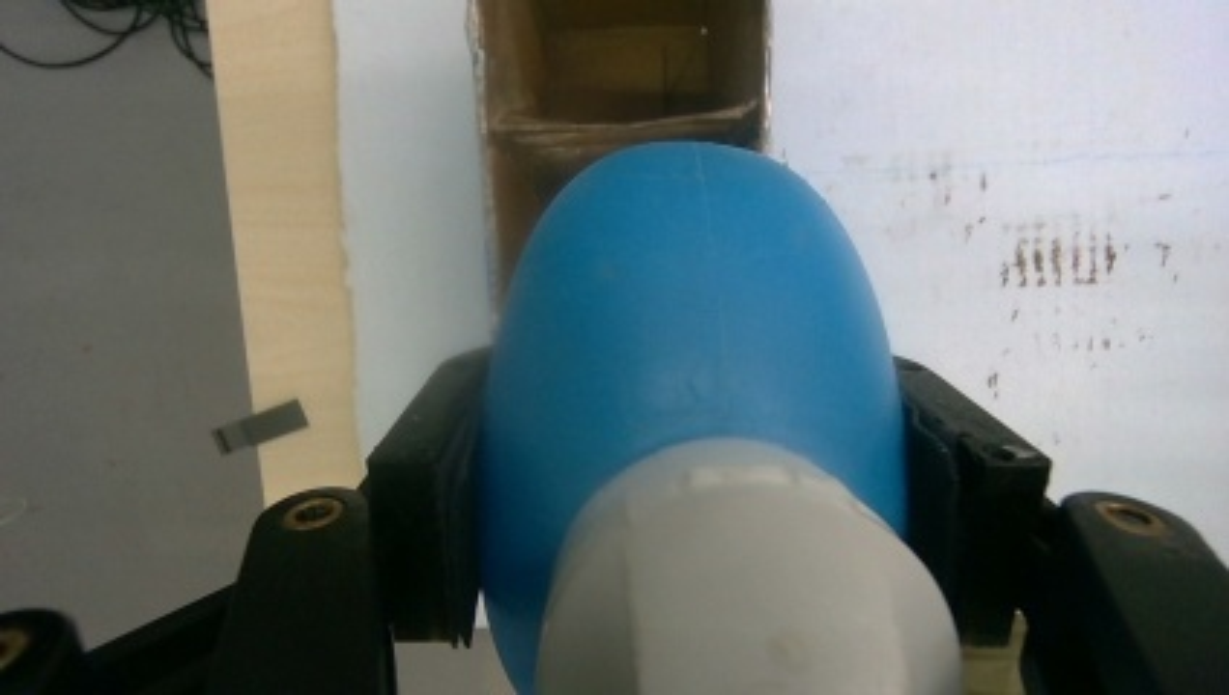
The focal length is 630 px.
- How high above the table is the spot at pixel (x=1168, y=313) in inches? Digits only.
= 0.0
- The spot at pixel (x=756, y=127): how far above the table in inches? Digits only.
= 6.6
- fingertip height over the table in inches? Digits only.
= 11.6
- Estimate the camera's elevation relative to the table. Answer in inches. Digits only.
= 16.0
